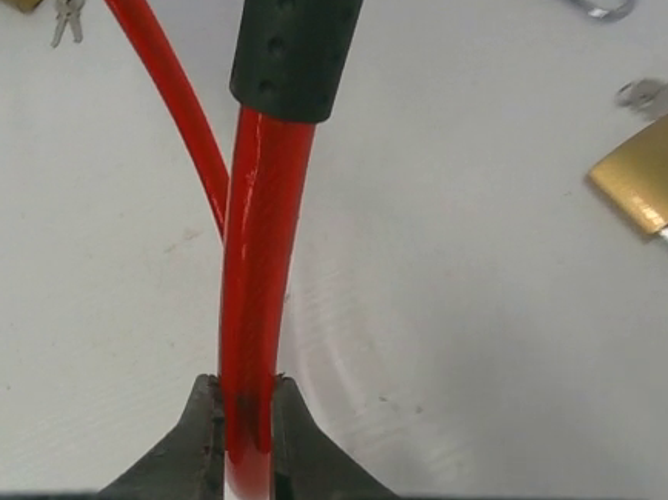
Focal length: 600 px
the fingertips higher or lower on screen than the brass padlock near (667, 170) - lower
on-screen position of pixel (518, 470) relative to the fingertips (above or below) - below
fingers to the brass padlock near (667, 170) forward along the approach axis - 126 mm
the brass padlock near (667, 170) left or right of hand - right
